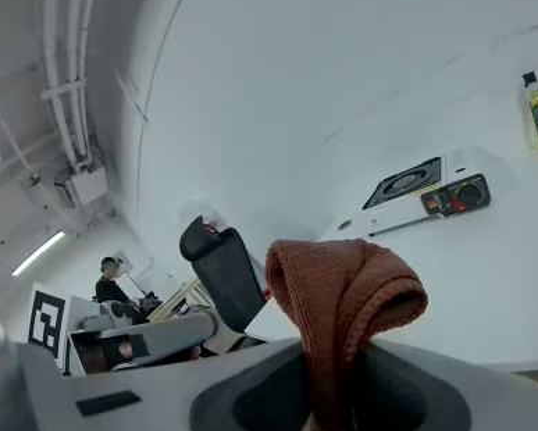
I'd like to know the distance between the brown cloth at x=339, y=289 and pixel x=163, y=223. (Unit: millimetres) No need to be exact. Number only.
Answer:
2997
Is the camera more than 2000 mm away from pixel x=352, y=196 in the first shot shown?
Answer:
No
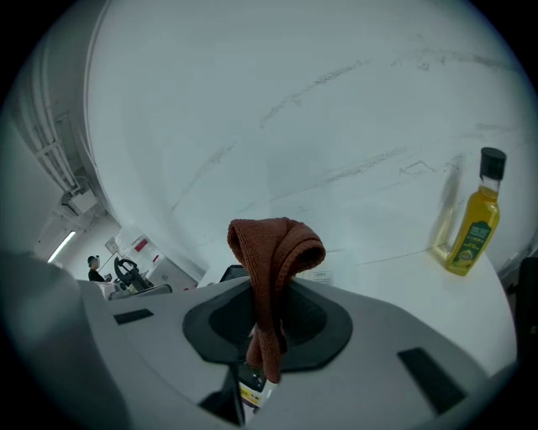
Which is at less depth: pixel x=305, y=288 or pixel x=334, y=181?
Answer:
pixel x=305, y=288
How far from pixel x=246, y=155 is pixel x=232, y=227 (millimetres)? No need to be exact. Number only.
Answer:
121
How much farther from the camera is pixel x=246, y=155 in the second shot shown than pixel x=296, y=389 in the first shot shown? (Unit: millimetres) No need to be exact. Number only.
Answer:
101
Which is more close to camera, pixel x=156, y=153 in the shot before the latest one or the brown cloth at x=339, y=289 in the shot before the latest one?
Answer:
brown cloth at x=339, y=289 in the shot before the latest one
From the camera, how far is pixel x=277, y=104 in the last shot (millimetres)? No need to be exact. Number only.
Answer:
120
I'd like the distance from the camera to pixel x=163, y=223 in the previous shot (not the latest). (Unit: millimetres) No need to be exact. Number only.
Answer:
2740
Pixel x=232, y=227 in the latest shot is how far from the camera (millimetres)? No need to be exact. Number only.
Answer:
102
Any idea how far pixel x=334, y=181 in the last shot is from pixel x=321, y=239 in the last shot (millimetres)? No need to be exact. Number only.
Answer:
114
